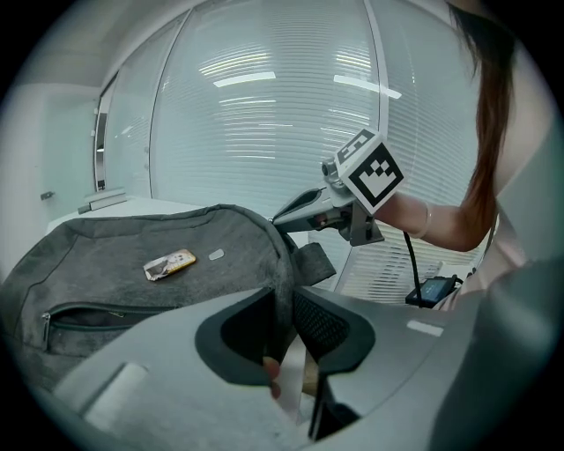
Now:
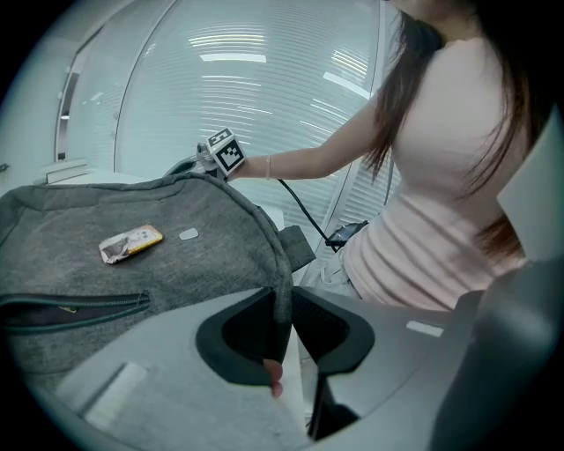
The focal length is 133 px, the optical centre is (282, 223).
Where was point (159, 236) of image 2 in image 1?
[193, 258]
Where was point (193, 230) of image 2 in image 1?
[220, 251]
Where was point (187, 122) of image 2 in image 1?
[214, 146]
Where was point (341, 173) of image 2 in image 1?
hidden
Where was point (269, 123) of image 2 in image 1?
[289, 136]
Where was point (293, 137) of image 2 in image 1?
[315, 146]
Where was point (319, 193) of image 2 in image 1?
hidden
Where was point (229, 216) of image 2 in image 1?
[252, 235]
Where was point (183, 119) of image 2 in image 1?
[210, 143]
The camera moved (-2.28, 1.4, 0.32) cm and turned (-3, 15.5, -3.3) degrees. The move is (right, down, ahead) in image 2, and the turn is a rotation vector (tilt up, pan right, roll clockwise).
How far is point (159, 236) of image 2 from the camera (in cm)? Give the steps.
Same point in image 1: (193, 258)
Lens distortion: too large to triangulate
Depth ~ 11.9 cm
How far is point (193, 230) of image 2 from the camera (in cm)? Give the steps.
Same point in image 1: (220, 251)
Lens distortion: too large to triangulate
Depth ~ 15.3 cm
